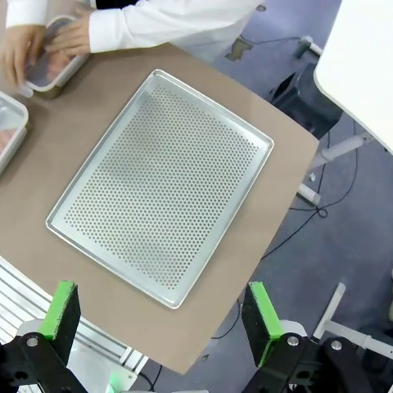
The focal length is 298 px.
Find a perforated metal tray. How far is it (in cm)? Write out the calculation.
Position in the image: (160, 184)
Edge pixels: (108, 270), (217, 103)
Size in pixels = sqrt((217 - 108)^2 + (270 - 103)^2) = 199 px
Real size: about 41.1 cm
Distance from the camera = focal length * real size / size in pixels = 298 * 41.1 / 199 = 61.5 cm
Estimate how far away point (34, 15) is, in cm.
46.8
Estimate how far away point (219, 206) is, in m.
0.587
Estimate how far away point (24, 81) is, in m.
0.519
